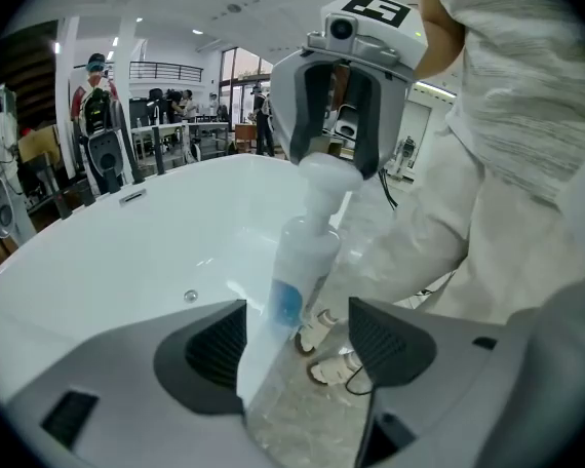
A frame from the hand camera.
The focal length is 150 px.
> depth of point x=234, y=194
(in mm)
about 890 mm
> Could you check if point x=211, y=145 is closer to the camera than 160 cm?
no
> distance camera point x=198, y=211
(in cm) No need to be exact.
about 71 cm
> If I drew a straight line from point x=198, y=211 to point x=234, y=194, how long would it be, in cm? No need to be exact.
about 25 cm
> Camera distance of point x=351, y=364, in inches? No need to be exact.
about 20 in
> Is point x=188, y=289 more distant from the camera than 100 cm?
no
